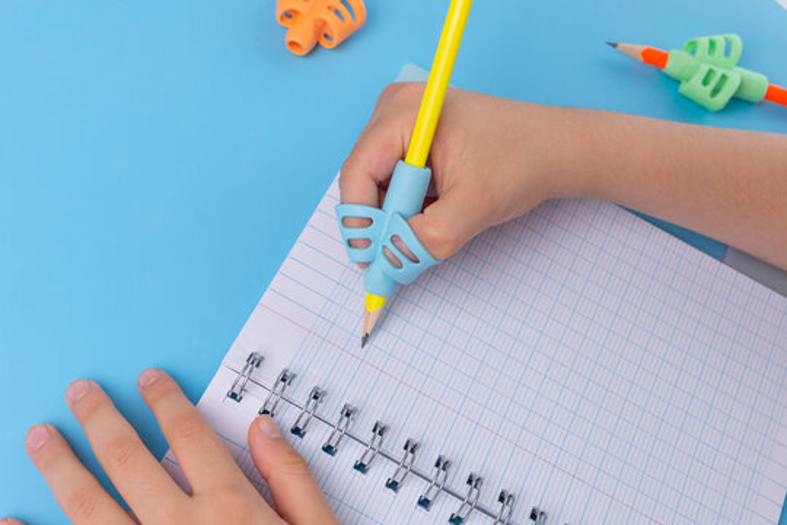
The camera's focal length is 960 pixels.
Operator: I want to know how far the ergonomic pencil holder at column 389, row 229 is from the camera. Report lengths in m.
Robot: 0.302 meters.
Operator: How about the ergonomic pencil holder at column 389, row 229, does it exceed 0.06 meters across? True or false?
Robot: False.
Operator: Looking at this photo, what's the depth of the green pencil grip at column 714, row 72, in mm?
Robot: 386 millimeters.
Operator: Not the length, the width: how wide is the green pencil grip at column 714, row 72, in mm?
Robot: 30 millimeters.
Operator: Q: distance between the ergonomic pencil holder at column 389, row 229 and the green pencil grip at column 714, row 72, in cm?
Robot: 16.8 centimeters.
